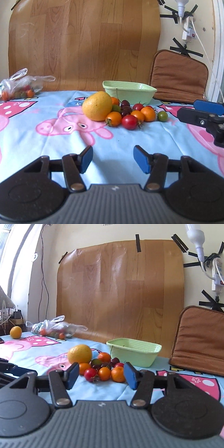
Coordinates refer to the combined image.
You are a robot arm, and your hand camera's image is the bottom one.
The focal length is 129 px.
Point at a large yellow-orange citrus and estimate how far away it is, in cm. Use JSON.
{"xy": [79, 356], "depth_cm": 31.0}
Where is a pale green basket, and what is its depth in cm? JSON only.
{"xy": [134, 352], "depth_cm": 35.8}
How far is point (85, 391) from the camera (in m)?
0.229
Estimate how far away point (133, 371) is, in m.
0.097
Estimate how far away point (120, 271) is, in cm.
57.0
